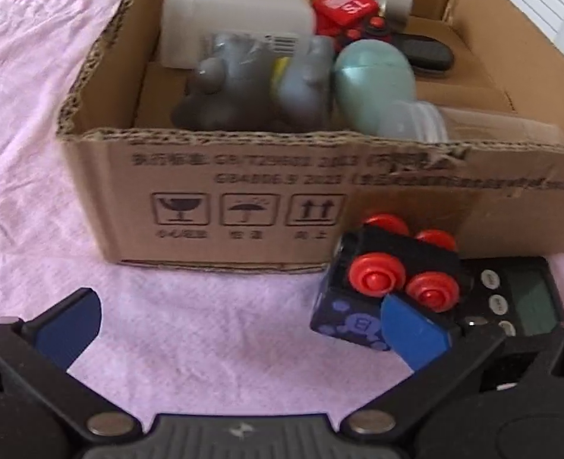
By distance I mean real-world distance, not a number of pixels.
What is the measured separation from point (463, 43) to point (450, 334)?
306mm

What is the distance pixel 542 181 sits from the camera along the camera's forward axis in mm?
158

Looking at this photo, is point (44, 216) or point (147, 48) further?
point (147, 48)

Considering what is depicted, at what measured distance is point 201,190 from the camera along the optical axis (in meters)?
0.15

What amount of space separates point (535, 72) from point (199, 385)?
0.26 meters

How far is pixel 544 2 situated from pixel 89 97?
2.524 ft

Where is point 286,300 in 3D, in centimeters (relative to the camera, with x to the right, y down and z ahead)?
(0.2, 3.0, 18.9)

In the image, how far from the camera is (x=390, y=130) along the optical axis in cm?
17.8

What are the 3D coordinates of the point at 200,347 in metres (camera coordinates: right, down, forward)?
(-0.032, 0.047, 0.171)

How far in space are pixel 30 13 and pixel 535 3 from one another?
76.8cm

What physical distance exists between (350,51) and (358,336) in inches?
5.12

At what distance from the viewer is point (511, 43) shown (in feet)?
0.85

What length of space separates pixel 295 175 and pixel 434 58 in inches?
7.44

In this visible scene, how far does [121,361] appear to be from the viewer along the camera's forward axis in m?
0.16

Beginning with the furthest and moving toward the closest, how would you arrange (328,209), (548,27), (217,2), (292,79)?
(548,27), (217,2), (292,79), (328,209)

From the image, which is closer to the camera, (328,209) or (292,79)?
(328,209)

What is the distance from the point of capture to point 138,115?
0.22 m

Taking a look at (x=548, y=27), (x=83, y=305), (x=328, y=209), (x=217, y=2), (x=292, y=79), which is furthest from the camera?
(x=548, y=27)

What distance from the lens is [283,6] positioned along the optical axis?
221 millimetres

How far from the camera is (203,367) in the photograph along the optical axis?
16.7 centimetres

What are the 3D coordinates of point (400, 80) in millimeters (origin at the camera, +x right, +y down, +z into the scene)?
(60, -72, 205)

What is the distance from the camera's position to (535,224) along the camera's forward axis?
184mm
